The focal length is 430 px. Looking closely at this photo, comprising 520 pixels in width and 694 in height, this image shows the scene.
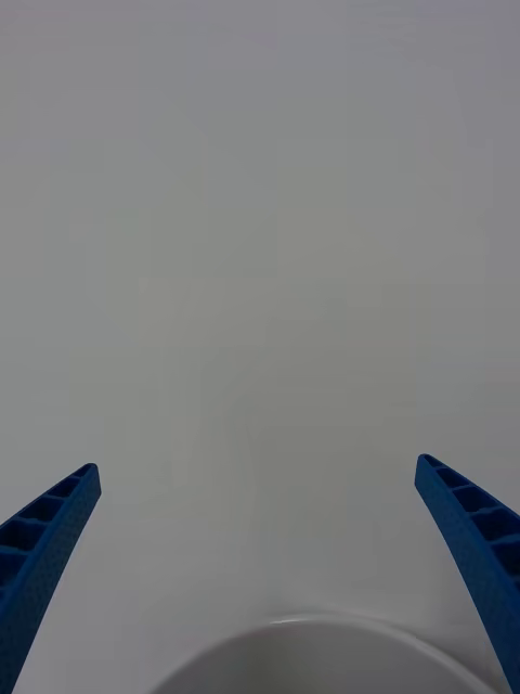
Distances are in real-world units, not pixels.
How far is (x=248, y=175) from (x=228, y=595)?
27.4 centimetres

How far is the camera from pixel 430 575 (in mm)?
232

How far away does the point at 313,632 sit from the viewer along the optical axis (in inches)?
9.81

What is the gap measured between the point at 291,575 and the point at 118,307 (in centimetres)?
21.6

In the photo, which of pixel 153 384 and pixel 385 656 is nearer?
pixel 385 656

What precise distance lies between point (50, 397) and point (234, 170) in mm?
226

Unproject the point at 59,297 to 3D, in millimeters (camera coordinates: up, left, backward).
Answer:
(40, 157, -333)

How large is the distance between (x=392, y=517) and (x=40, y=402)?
277 mm

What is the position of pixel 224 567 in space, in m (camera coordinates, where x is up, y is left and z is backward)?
(-0.146, 0.022, -0.280)

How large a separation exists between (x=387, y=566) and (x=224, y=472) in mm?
112

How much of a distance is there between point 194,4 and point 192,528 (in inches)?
13.82

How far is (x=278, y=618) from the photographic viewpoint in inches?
10.32

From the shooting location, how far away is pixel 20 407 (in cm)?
34.8

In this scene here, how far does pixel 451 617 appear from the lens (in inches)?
9.00

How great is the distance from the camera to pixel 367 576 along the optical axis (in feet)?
0.805

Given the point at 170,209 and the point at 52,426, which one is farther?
the point at 52,426

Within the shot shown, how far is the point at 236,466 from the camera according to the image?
0.908ft

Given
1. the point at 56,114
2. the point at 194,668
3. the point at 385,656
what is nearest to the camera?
the point at 385,656

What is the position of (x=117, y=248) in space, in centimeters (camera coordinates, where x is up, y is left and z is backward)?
(7.3, 10.3, -31.0)

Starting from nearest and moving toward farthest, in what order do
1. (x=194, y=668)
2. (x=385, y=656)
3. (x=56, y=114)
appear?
(x=385, y=656) < (x=194, y=668) < (x=56, y=114)

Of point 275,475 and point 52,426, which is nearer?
point 275,475

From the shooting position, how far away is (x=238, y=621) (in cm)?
27.5

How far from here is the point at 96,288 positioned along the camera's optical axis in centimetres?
31.8
